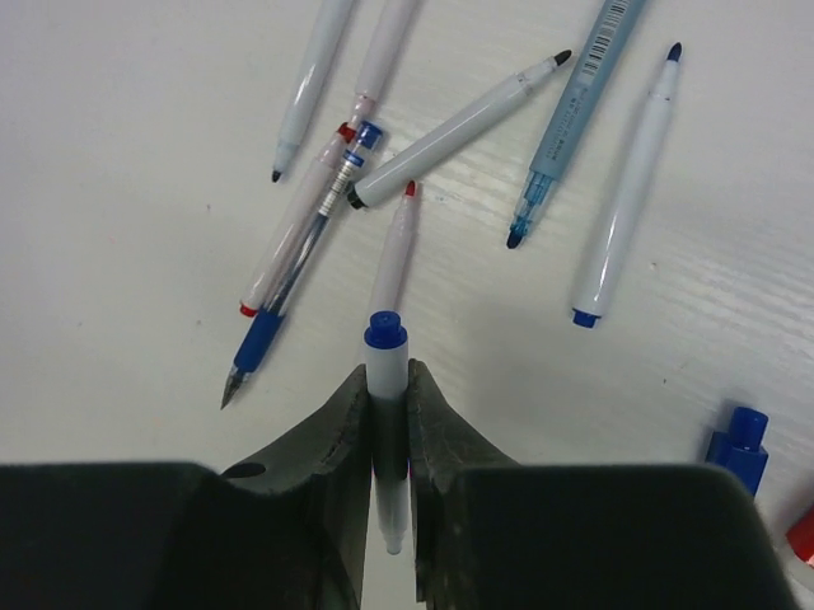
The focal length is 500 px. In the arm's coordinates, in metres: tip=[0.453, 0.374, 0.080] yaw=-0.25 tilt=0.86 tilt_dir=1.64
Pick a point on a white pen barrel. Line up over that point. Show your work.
White pen barrel: pixel (386, 51)
Where the gripper would land: (434, 352)
Offset right in the picture ≈ -0.013 m
Offset up in the picture ≈ 0.107 m
Picture right, in the arm's axes = (cos(yaw), sin(yaw)) = (cos(-0.25), sin(-0.25)) = (0.969, -0.247)
Picture up, in the arm's axes = (-sin(yaw), cos(yaw)) = (0.247, 0.969)
Move = offset right * picture right + offset up * picture up = -0.013 * (0.969, -0.247) + 0.107 * (0.247, 0.969) = (0.014, 0.107) m
Target = tip + move = (0.453, 0.374) + (0.014, 0.107) = (0.467, 0.481) m
Length of the move = sqrt(0.014^2 + 0.107^2) = 0.108 m
Lined up before the move (within 0.02 m)? 0.108 >= 0.02, so no
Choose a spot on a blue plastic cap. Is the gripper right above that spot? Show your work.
Blue plastic cap: pixel (386, 333)
Where the gripper would land: (434, 352)
Offset right in the picture ≈ 0.012 m, after correcting for the viewing angle (in raw pixels, the point is left of the landing spot)
Offset up in the picture ≈ 0.015 m
Picture right, in the arm's axes = (cos(yaw), sin(yaw)) = (cos(-0.25), sin(-0.25)) = (0.969, -0.247)
Picture up, in the arm's axes = (-sin(yaw), cos(yaw)) = (0.247, 0.969)
Move = offset right * picture right + offset up * picture up = 0.012 * (0.969, -0.247) + 0.015 * (0.247, 0.969) = (0.015, 0.012) m
Target = tip + move = (0.453, 0.374) + (0.015, 0.012) = (0.468, 0.386) m
Length of the move = sqrt(0.015^2 + 0.012^2) = 0.019 m
Lined up (within 0.02 m)? 0.019 < 0.02, so yes
